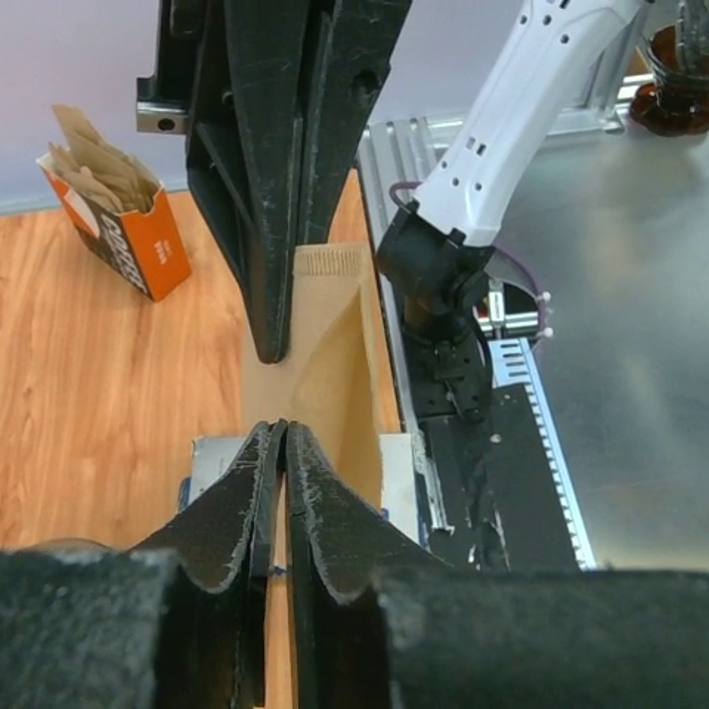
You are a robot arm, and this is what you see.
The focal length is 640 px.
Measure the gap from the fingertips to the tan paper seen at [333, 340]. [mm] A rough figure will do. Return JSON. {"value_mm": 40}
